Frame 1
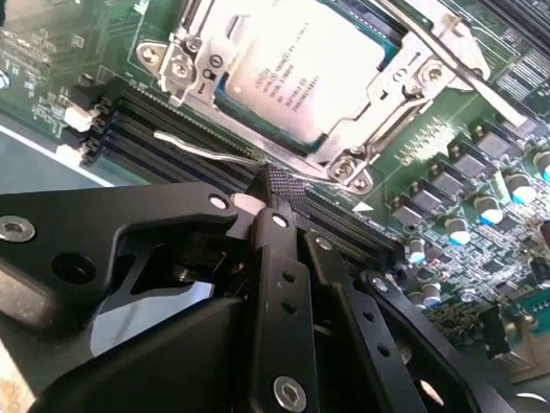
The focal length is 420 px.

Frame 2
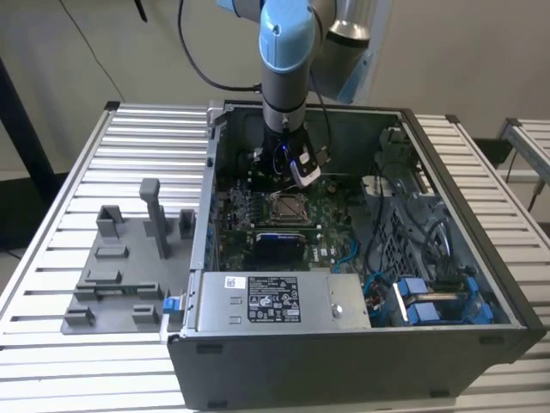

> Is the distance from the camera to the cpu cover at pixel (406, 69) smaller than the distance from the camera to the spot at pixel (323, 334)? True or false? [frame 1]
false
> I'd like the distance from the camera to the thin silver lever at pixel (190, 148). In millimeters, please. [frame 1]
Its depth is about 165 mm.
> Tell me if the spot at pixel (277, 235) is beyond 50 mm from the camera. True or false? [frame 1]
true
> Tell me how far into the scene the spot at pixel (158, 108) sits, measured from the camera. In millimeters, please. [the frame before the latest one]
The spot at pixel (158, 108) sits about 156 mm away.
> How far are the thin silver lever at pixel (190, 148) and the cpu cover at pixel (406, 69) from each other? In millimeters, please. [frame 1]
It's about 85 mm.
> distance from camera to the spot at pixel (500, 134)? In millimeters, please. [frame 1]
Close to 138 mm.
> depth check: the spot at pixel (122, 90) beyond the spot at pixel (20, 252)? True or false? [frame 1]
true
